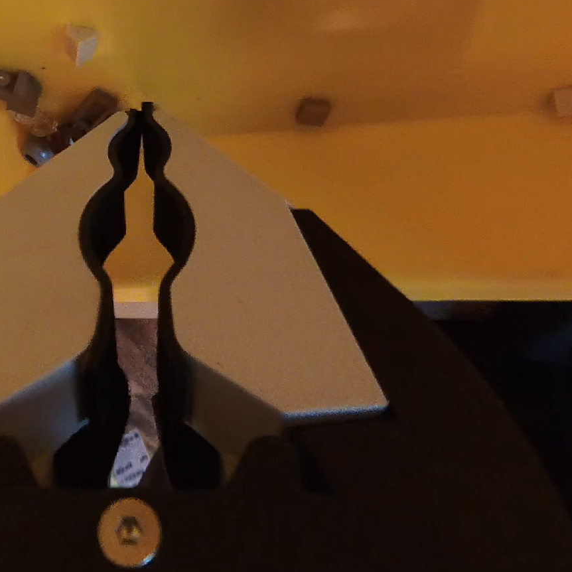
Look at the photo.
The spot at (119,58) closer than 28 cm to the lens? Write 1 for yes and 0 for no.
1
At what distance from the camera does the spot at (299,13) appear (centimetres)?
Around 12.4 cm.
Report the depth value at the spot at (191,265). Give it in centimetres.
It's roughly 8.5 cm from the lens.
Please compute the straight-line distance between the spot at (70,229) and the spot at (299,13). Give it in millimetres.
Straight line: 79 mm.
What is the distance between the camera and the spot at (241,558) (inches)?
The camera is 2.2 in from the spot at (241,558).
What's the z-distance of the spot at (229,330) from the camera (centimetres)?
7.8 cm or so.
